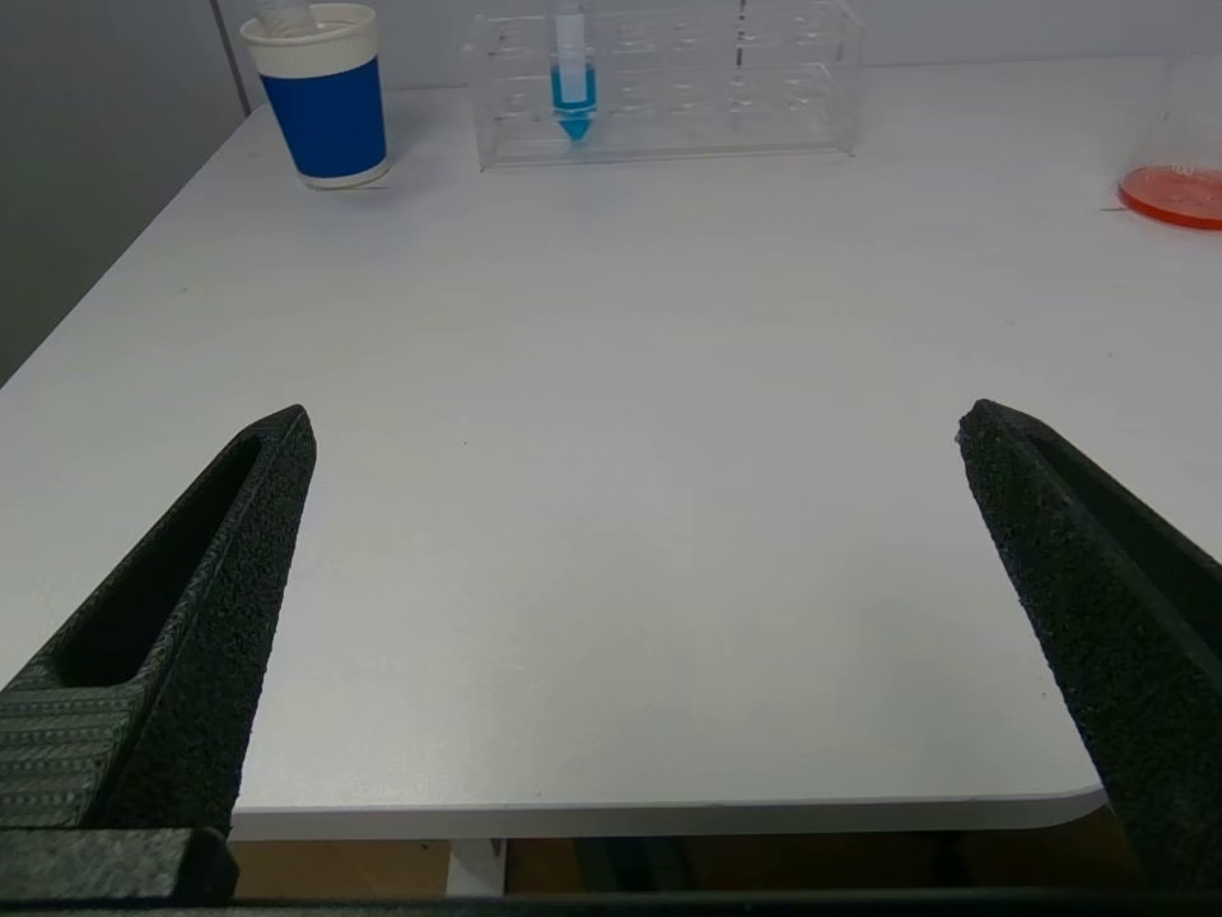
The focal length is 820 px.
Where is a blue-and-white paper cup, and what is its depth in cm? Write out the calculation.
Position in the image: (316, 68)
Opposite edges: (274, 109), (379, 83)
Apparent size = sqrt((379 - 274)**2 + (109 - 83)**2) = 108 px
True size ~ 6.4 cm
Depth = focal length * true size / apparent size = 820 * 6.4 / 108 = 48.6 cm
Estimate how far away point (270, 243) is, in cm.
46.7
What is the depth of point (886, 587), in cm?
26.2
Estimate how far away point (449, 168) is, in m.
0.536
